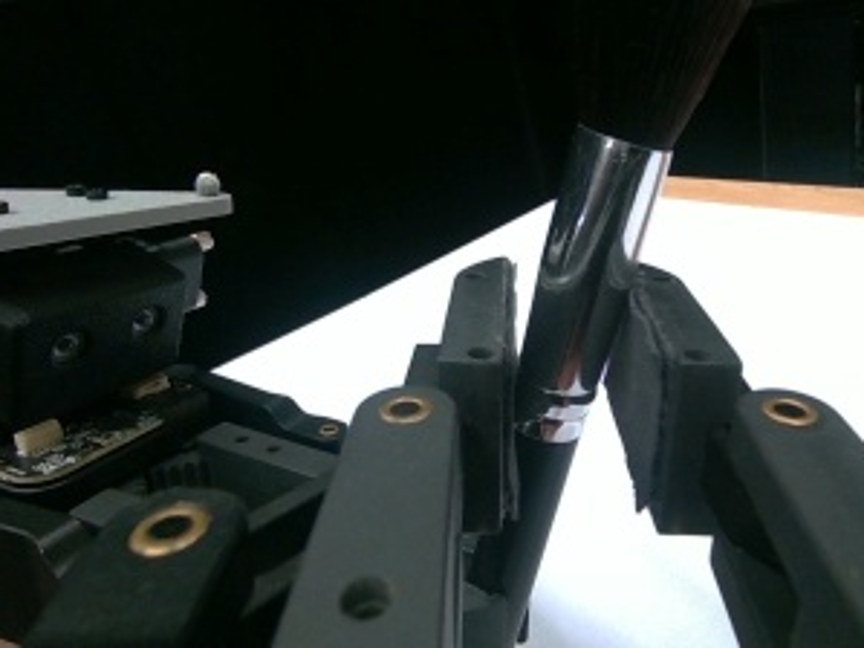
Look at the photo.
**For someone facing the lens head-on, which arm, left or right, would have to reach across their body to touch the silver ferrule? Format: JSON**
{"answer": "right"}

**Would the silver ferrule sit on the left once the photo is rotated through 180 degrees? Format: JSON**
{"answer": "yes"}

